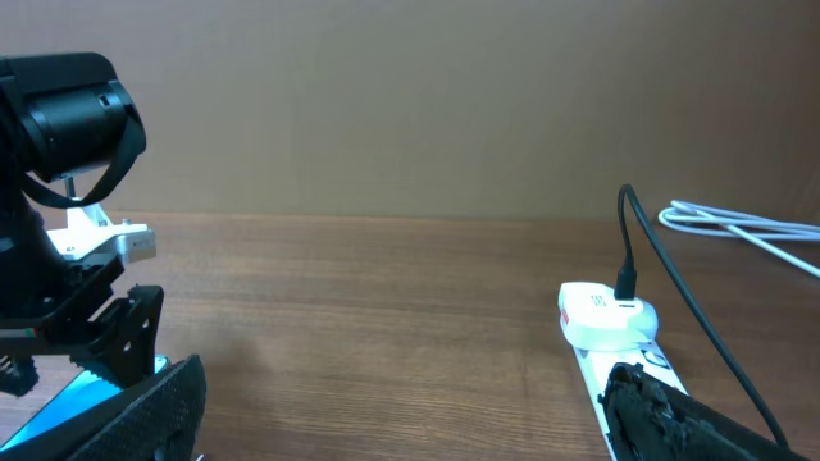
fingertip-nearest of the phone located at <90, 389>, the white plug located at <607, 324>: the white plug
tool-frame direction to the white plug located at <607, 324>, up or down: down
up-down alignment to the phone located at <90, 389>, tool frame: down by 7.1 inches
